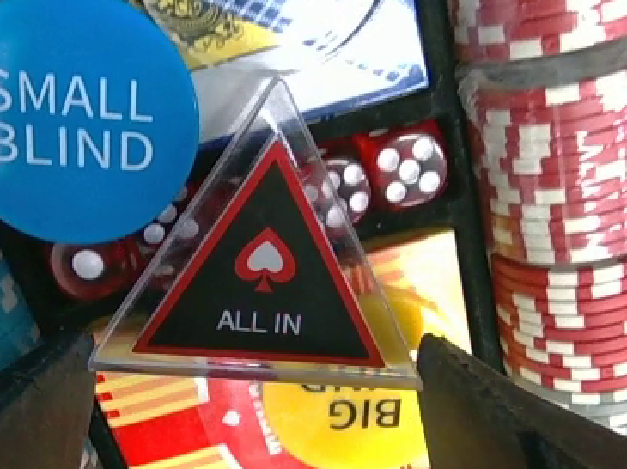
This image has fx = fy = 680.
- In this picture, how far from the camera is the point at (414,157)?
- approximately 5.8 inches
- What is the depth value of the point at (219,263)?
- approximately 5.6 inches
- What's the camera's distance to the point at (593,50)?
- approximately 5.0 inches
- What is the depth value of the point at (158,76)?
- approximately 5.0 inches
- Looking at this photo, what's the depth of the point at (136,188)?
- approximately 5.3 inches
- Is the gap between the camera and the point at (62,219) smaller than 10 inches? (yes/no)
- yes
